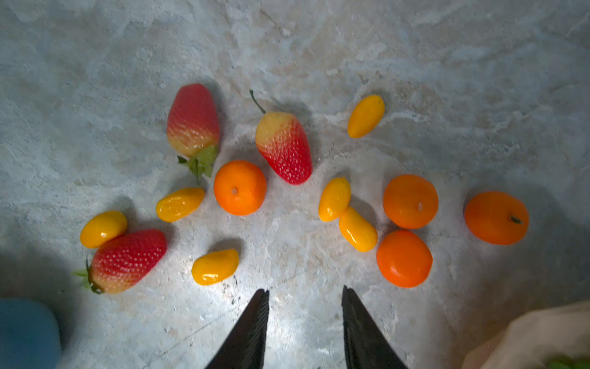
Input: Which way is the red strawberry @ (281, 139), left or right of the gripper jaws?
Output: left
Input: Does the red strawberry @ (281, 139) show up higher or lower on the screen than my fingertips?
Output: Higher
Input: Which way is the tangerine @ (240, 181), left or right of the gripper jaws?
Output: left
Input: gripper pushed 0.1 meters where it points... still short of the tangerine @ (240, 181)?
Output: No
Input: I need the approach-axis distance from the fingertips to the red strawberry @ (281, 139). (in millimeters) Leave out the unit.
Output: 96
